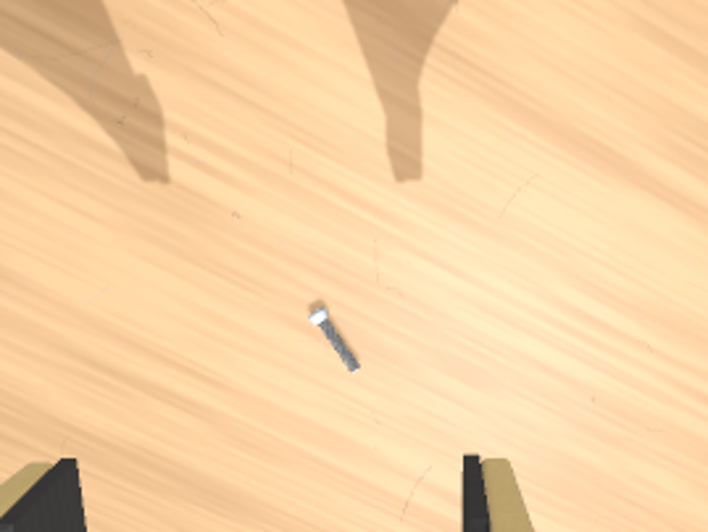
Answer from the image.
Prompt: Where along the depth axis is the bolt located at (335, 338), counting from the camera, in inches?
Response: Somewhere near 7 inches.

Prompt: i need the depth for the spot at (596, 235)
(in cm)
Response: The spot at (596, 235) sits about 16 centimeters away.

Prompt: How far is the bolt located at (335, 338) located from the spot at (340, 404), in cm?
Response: Looks like 2 centimeters.

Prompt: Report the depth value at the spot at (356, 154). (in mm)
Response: 158 millimeters from the camera.

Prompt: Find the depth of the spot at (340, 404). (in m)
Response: It's 0.17 meters away.

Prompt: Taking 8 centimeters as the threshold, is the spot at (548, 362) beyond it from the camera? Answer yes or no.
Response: Yes

